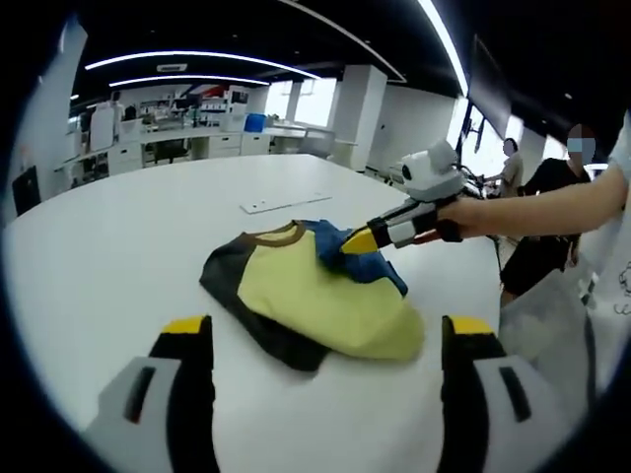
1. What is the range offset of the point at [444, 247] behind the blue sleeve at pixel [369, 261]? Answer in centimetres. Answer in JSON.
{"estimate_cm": 19.3}
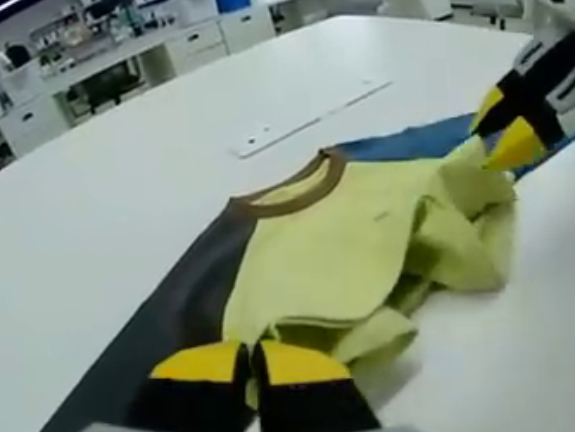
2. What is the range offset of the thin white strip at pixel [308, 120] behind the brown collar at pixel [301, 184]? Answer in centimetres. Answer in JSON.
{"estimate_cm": 12.8}
